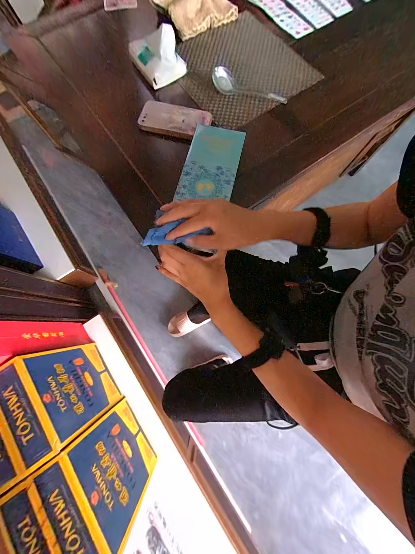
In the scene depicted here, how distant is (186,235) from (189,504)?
2.931 feet

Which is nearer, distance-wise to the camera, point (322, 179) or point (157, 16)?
point (157, 16)

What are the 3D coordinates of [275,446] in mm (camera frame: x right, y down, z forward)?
(308, 770, 892)

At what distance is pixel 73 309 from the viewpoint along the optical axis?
815 mm

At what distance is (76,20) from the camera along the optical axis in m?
0.499

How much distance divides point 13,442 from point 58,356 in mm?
201

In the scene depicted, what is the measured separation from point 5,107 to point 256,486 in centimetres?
244.3

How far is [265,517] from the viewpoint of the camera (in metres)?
0.783

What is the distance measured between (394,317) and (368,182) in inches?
49.65

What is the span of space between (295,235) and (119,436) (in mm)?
737

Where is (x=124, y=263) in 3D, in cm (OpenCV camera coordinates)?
(-44.7, -7.5, 104.8)

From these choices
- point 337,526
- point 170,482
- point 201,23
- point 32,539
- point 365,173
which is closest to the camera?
point 32,539

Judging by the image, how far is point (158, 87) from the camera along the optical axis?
439 millimetres

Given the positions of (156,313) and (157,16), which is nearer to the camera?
(157,16)

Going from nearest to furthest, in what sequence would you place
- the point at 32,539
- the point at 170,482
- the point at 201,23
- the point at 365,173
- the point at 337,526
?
the point at 32,539 < the point at 201,23 < the point at 170,482 < the point at 337,526 < the point at 365,173

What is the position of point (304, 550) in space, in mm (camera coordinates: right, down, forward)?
(374, 1050, 752)

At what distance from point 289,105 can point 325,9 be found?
0.330 metres

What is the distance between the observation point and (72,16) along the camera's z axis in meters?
0.497

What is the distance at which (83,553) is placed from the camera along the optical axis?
0.380 metres

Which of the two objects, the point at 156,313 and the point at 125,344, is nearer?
the point at 125,344

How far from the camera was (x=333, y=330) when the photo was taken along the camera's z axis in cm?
33.3

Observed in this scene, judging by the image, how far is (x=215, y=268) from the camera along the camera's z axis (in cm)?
32.4

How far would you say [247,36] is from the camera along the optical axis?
50.2 centimetres
